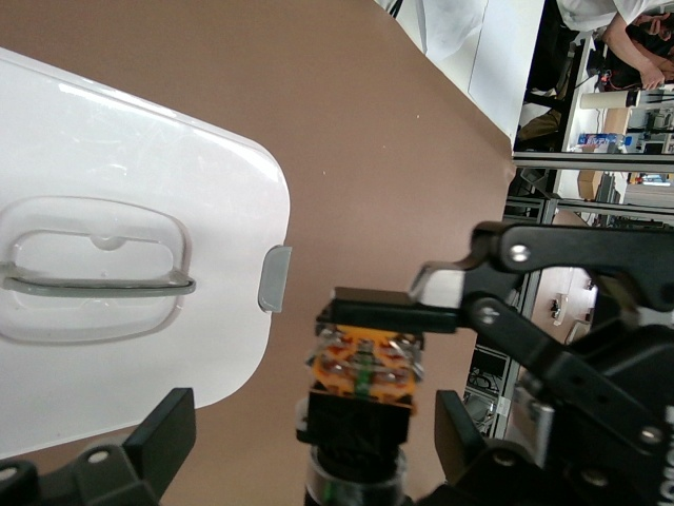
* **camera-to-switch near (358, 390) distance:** 170 millimeters
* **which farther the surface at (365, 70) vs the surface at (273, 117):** The surface at (365, 70)
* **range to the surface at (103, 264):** 275 millimeters
